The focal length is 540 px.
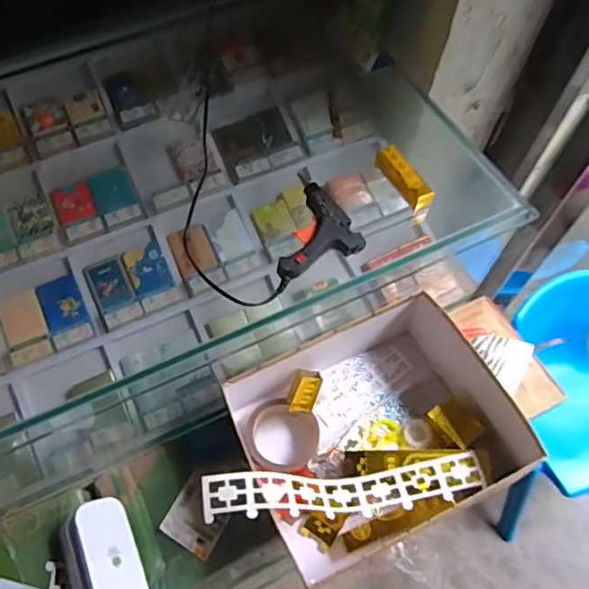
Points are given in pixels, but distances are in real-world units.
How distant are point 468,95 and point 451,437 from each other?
0.509 meters

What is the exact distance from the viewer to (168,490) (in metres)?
0.722

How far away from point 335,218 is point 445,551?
92.1 centimetres

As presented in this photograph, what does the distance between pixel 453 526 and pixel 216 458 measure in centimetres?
73.8

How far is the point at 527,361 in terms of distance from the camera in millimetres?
806

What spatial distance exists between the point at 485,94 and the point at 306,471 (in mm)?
627

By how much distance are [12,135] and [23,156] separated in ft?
0.116

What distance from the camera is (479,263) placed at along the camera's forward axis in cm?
78.4

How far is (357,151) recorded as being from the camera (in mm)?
850

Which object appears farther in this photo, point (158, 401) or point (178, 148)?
point (178, 148)

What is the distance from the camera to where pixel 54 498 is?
2.313 ft

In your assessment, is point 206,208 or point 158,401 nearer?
point 158,401

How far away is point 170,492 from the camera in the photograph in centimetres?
72.0

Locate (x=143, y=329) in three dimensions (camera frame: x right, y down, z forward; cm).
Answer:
(-22.1, 5.0, 75.6)

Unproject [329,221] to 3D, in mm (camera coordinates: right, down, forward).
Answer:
(36, -84, 621)

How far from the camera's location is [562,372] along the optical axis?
120.6 cm

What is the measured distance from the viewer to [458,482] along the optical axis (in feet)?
2.189

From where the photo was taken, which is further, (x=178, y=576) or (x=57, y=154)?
(x=57, y=154)

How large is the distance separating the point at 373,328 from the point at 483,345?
0.183 meters

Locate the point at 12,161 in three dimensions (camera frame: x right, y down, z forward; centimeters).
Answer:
(-42.0, -19.6, 75.3)

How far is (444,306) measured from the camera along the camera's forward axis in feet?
2.800
